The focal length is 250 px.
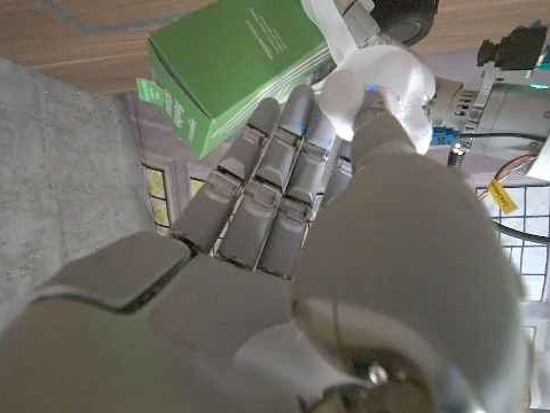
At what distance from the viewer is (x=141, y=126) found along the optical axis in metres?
0.743

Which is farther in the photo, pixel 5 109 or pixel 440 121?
pixel 5 109

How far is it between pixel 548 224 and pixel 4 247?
3.824 ft

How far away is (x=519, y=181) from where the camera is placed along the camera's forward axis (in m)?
0.576

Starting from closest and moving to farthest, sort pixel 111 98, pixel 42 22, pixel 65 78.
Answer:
pixel 42 22 → pixel 65 78 → pixel 111 98

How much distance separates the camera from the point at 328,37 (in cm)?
22.0

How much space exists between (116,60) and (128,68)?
0.037 metres

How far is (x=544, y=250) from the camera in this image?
0.577 meters

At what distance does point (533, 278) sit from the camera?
59.0 cm

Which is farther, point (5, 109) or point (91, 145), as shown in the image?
point (91, 145)

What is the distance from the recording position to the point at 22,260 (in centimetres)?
54.3

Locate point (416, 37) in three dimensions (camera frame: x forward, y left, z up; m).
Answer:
(0.335, -0.188, 0.206)

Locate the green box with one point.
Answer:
(242, 62)

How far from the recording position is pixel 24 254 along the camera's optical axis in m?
0.547

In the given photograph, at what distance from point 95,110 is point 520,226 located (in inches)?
44.53

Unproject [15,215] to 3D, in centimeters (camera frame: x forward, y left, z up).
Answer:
(53.6, 51.9, -1.7)

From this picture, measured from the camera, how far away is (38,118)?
593 mm

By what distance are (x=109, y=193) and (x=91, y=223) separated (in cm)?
10.2
